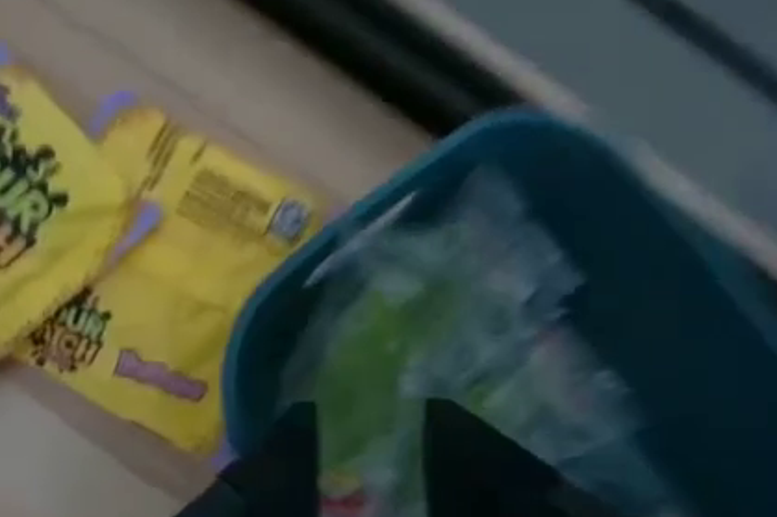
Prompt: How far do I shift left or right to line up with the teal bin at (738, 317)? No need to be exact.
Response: 9 cm right

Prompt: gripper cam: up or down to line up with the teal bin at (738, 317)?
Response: Up

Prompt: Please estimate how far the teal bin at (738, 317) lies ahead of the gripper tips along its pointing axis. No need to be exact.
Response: Roughly 3 cm

